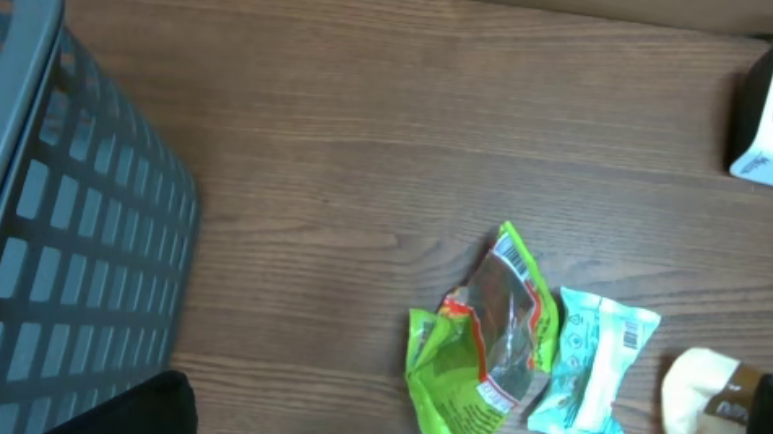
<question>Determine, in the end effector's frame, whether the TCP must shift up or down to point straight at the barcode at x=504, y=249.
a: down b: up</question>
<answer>a</answer>
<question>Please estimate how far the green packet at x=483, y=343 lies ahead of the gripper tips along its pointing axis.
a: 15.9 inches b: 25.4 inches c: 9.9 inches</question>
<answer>c</answer>
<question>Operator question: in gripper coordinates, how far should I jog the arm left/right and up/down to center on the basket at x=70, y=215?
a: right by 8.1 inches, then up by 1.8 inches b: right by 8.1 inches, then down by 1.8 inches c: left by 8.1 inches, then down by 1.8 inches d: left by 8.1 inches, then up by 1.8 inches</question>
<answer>c</answer>
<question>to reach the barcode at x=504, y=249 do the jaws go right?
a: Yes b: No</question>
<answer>a</answer>
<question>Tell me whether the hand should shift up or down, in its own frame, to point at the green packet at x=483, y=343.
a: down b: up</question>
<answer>a</answer>
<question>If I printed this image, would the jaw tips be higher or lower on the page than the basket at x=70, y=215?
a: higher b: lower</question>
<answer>b</answer>
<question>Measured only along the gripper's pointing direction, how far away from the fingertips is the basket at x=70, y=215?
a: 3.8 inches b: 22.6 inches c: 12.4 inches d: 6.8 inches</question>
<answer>d</answer>
